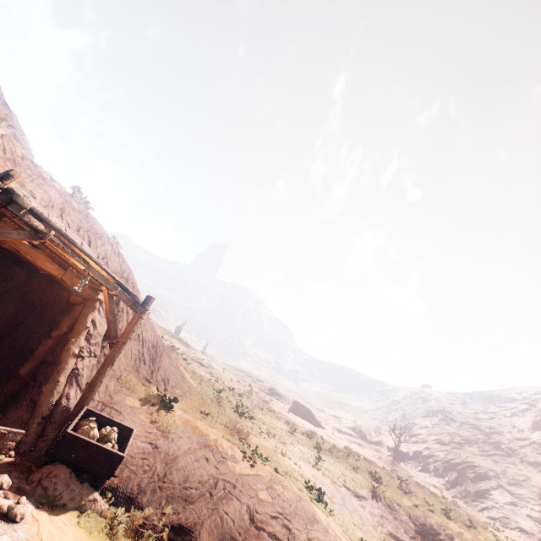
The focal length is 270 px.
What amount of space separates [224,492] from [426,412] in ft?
250

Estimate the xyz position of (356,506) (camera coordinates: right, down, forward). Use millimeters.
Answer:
(4884, 13450, 15398)

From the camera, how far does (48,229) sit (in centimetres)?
616

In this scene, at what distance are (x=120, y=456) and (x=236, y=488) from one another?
3295 millimetres

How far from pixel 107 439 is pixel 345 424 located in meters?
63.8

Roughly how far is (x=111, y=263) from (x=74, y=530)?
948cm

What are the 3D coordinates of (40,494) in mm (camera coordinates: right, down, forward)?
(-4684, 4546, 5500)

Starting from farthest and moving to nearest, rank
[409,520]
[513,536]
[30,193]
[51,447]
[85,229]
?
[513,536] > [409,520] > [85,229] > [30,193] > [51,447]

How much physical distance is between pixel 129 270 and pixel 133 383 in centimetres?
548

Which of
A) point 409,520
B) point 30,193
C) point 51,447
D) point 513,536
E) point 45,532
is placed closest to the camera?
point 45,532

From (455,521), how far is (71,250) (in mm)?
29817

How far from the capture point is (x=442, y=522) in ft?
57.5

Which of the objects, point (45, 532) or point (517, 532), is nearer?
point (45, 532)

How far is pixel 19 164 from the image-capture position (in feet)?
32.3

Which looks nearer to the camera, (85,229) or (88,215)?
(85,229)

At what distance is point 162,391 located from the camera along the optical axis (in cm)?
1162

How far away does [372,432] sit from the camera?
5881cm

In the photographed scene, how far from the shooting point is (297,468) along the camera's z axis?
44.6 feet

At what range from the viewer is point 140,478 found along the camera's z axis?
706cm

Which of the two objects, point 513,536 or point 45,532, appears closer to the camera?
point 45,532

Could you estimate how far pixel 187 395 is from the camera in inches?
513

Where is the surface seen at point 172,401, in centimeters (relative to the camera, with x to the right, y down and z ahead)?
(-377, 499, 1034)

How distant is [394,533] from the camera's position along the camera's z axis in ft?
49.5
